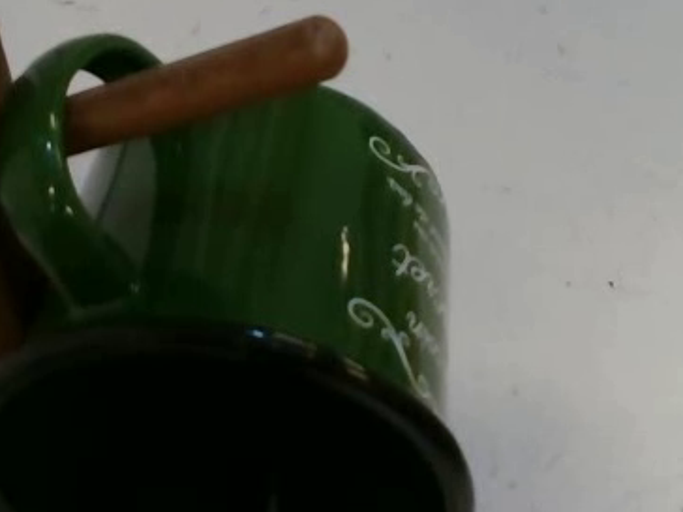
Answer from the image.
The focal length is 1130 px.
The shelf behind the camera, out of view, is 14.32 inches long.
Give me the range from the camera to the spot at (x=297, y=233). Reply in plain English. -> Looks like 7.5in.
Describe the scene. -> A glossy green mug with white decorative lettering is seen up close against a pale, lightly speckled surface. A brown rod with a rounded end passes through its handle. The dark opening of the mug faces the bottom of the view.
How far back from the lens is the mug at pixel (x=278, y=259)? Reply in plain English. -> I'd say 7.3in.
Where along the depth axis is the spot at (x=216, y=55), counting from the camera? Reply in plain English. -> Depth: 6.6in.
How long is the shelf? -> The shelf is 14.32 inches long.
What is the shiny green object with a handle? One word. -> Mug
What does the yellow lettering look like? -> The lettering is white, in curly script.
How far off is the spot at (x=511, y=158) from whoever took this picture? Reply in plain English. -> The camera is 14.8in from the spot at (x=511, y=158).
